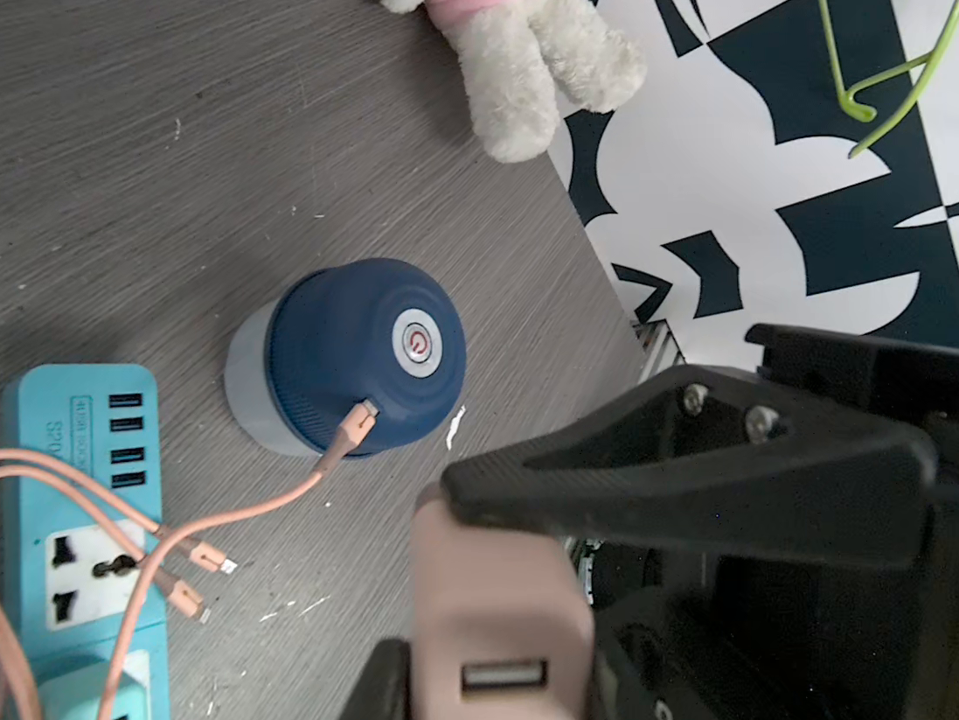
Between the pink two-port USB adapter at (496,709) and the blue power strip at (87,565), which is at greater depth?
the blue power strip

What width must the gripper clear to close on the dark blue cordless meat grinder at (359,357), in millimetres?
82 mm

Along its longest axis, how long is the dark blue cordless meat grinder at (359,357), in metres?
0.127 m

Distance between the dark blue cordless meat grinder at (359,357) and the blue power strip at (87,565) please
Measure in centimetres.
12.8 cm

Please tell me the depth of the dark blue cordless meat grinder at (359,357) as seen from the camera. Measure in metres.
0.245 m

